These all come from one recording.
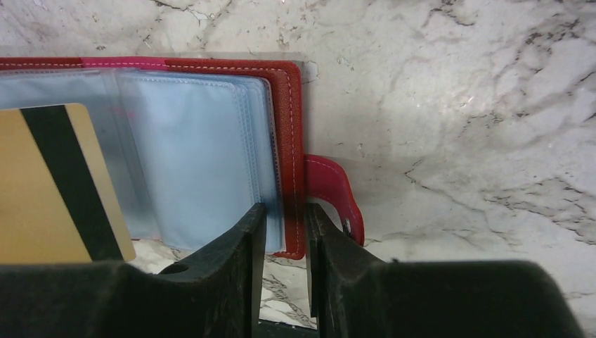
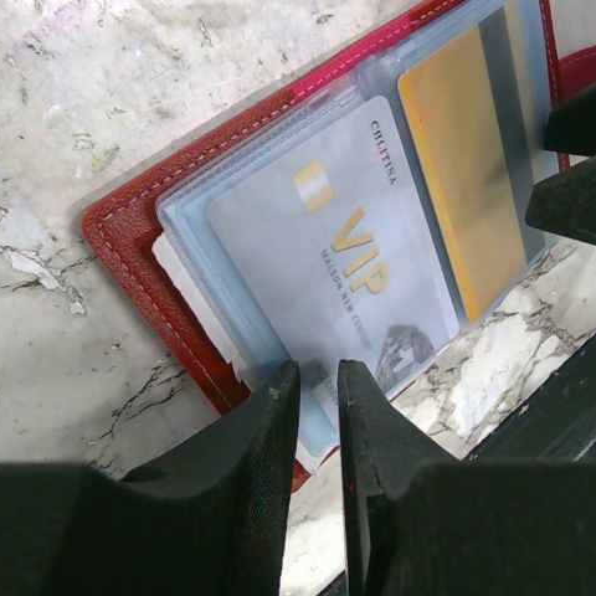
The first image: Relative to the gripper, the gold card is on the left.
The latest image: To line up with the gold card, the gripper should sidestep right.
